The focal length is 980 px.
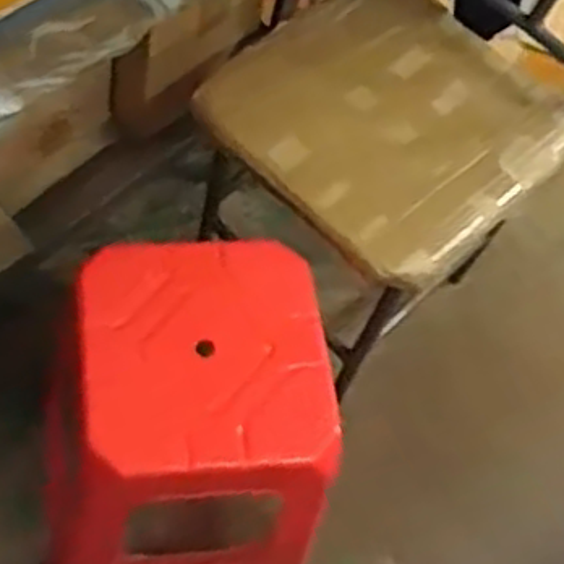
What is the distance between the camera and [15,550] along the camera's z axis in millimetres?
1356

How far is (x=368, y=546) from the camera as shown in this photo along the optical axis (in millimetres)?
1467

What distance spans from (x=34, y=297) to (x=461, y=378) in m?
0.67

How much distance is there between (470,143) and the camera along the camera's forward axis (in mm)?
1233

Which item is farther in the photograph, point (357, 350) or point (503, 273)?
point (503, 273)

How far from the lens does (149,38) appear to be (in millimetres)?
1269

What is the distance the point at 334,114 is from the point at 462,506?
635 mm

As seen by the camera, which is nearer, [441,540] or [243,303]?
[243,303]

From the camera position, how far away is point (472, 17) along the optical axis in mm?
1372

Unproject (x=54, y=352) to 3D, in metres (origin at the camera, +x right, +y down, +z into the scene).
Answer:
(-0.330, 0.103, 1.410)

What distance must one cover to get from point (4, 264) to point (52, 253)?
0.349 feet

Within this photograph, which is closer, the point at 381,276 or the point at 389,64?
the point at 381,276

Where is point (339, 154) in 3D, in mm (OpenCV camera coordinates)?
(69, -154, 1189)

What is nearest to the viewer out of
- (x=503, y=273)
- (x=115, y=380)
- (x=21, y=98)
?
(x=115, y=380)

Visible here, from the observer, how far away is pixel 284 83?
48.15 inches

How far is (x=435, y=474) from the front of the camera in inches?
60.22

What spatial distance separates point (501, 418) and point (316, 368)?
57.4 cm

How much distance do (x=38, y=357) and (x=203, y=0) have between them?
1.847 feet

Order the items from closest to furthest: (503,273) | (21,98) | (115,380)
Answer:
1. (115,380)
2. (21,98)
3. (503,273)

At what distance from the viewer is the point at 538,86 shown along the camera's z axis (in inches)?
49.89

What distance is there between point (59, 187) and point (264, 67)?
15.65 inches

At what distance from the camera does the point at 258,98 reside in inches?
47.44

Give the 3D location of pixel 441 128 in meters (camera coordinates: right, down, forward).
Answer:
(0.198, -0.192, 1.239)
